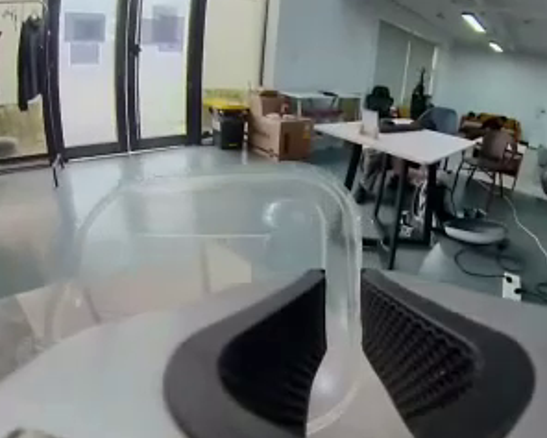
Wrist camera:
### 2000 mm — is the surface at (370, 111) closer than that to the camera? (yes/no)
Yes

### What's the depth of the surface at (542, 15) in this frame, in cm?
204.9 cm

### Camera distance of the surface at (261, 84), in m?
3.491 m

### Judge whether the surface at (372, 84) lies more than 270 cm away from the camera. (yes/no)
Yes

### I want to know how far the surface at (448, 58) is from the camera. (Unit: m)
5.247 m

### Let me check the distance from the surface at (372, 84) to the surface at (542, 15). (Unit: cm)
311.5 cm

